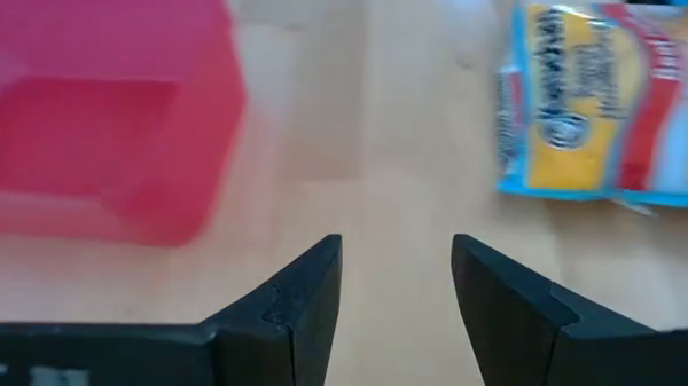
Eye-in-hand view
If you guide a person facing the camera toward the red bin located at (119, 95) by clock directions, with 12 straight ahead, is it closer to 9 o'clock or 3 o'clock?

3 o'clock

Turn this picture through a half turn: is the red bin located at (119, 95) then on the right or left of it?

Right

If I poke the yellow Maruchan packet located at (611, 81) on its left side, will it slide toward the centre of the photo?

No

